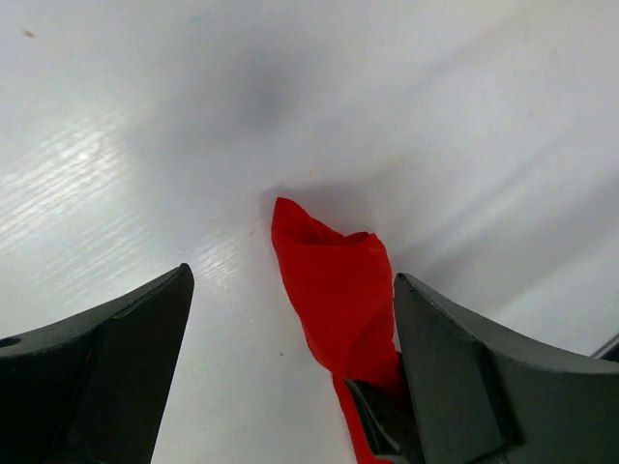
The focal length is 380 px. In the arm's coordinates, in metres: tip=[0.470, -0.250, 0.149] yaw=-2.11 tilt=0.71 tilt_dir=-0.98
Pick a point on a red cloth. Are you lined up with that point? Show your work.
Red cloth: pixel (336, 275)
Where the gripper would land if lowered straight down: (238, 216)
Offset right in the image ≈ 0.059 m
Offset up in the image ≈ -0.038 m
Image right, in the arm's axes = (cos(yaw), sin(yaw)) = (cos(-2.11), sin(-2.11)) = (-0.513, -0.858)
Image up, in the arm's axes = (-sin(yaw), cos(yaw)) = (0.858, -0.513)
Move = offset right × image right + offset up × image up = 0.059 × (-0.513, -0.858) + (-0.038) × (0.858, -0.513) = (-0.063, -0.031) m
New position = tip + move = (0.470, -0.250) + (-0.063, -0.031) = (0.407, -0.281) m
Length of the move = √((-0.063)² + (-0.031)²) = 0.070 m
Lined up (within 0.02 m)? 0.070 ≥ 0.02, so no
